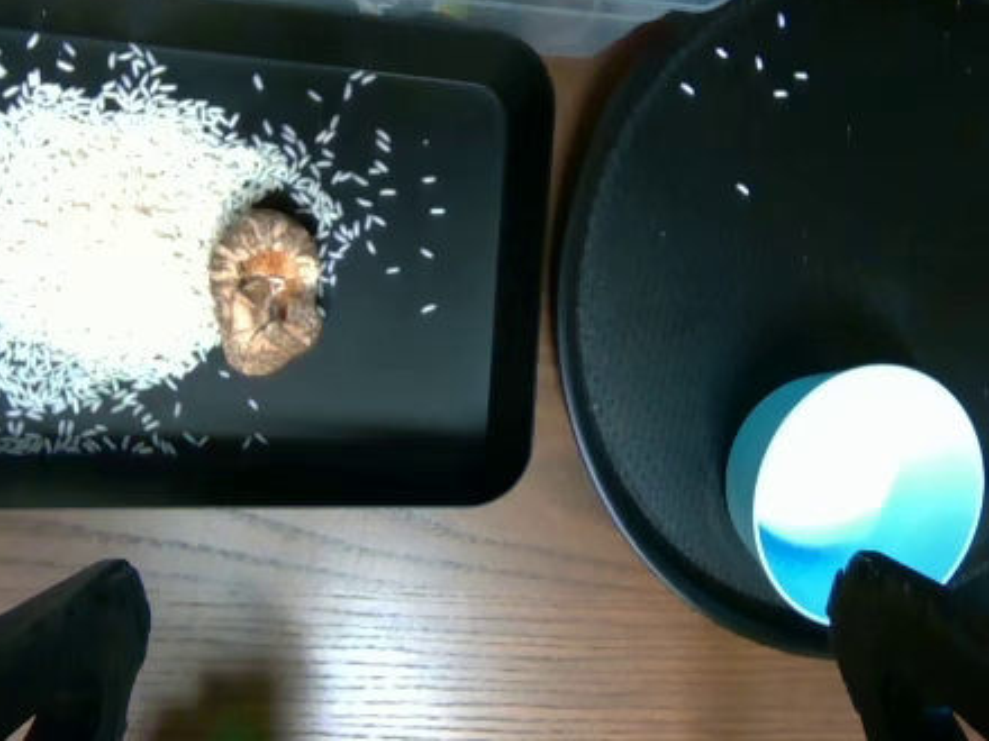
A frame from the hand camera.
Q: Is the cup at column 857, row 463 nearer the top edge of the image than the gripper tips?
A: yep
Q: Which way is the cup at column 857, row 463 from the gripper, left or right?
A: right
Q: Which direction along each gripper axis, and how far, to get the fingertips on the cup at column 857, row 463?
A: 18.3 centimeters right / 14.3 centimeters down / 22.7 centimeters forward
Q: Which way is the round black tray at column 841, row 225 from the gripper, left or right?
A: right
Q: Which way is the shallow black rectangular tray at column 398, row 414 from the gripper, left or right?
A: left
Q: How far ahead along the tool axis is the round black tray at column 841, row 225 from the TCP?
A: 27.8 centimeters
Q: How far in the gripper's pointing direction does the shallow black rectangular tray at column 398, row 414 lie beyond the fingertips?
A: 20.4 centimeters
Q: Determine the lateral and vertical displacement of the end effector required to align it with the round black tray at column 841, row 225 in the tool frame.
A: 17.4 centimeters right / 3.6 centimeters down
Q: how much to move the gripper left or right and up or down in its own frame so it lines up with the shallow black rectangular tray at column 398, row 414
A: 4.0 centimeters left / 10.0 centimeters down
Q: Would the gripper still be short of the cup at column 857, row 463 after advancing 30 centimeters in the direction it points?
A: nope
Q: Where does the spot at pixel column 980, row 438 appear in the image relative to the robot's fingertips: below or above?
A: above
